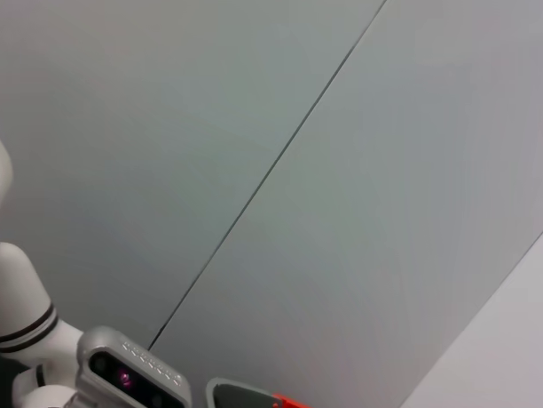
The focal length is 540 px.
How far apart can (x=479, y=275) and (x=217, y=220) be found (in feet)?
1.35

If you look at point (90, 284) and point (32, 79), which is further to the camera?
point (90, 284)

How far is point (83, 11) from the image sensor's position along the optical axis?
2.202 feet

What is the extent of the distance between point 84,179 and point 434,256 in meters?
0.52

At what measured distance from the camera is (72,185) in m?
0.73

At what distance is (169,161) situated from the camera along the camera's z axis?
28.86 inches

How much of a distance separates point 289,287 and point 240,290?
2.87 inches

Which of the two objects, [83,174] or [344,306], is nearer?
[83,174]

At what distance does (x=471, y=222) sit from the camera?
2.629 ft

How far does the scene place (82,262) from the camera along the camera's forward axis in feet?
2.51

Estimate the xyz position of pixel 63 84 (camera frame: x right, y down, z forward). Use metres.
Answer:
(-0.264, -0.151, 0.694)

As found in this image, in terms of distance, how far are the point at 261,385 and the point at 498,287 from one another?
0.40m

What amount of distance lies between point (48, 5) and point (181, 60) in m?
0.17

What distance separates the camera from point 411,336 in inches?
33.29

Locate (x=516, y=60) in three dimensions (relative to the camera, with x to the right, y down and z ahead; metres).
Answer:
(0.338, -0.197, 0.742)

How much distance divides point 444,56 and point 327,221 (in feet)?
0.91

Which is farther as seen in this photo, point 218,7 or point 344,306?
point 344,306

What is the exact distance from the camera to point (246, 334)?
32.23 inches

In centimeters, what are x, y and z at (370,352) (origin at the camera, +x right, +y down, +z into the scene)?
(15.6, 23.3, 84.7)

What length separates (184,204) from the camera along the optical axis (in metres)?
0.75

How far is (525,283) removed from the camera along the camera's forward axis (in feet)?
2.61
